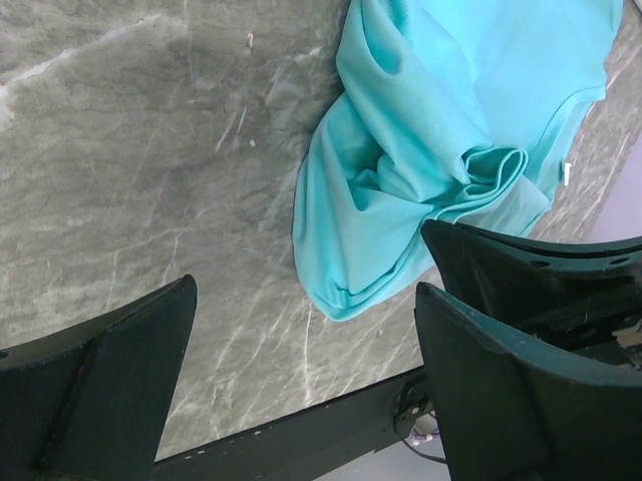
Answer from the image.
Distance from the jaw tips to the black rail @ 301,426 along the approach axis in mm?
Answer: 26
Is the black rail @ 301,426 found on the right side of the jaws from the camera's view? Answer yes or no.
Answer: No.
